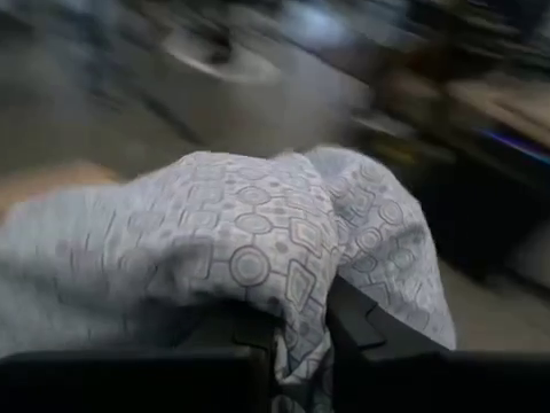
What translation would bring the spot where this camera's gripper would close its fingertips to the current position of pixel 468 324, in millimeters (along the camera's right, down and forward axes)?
(813, 481, 1518)

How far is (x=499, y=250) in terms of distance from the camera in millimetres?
1752

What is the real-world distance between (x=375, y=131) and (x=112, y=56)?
1.849m

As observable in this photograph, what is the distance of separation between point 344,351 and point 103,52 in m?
2.871

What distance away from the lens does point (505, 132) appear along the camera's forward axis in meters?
1.660

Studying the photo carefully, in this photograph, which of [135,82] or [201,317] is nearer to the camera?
[201,317]

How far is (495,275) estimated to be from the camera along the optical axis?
1801 mm

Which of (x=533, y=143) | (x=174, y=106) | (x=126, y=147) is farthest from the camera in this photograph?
(x=174, y=106)

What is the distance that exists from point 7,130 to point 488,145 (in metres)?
2.365

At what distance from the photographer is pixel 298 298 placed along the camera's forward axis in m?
0.071

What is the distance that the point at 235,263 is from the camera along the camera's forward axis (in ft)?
0.227

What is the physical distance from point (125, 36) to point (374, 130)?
177.5cm

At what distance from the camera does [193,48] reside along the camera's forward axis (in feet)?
5.317

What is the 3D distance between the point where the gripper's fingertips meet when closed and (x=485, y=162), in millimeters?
1838

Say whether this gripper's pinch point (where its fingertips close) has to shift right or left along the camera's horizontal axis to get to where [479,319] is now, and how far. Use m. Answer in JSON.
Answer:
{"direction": "right", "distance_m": 0.878}

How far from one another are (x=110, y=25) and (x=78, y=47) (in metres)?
0.346

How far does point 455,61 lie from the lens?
215.3 cm

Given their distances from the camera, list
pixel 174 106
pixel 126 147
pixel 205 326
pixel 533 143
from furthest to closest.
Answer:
1. pixel 174 106
2. pixel 126 147
3. pixel 533 143
4. pixel 205 326

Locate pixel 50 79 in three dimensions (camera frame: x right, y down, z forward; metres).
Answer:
(-1.470, -0.830, 2.312)

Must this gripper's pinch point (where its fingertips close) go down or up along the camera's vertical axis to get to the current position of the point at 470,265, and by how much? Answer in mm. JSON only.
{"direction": "down", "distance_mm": 269}

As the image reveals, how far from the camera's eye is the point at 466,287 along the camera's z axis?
180.0 cm

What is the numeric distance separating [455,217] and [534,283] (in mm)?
523

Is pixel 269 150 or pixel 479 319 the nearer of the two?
pixel 479 319

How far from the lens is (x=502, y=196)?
65.89 inches

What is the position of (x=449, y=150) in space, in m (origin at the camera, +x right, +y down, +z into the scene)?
(0.836, -0.267, 1.845)

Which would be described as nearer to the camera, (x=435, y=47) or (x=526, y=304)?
(x=526, y=304)

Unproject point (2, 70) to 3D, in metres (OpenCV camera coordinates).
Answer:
(-1.759, -0.878, 2.251)
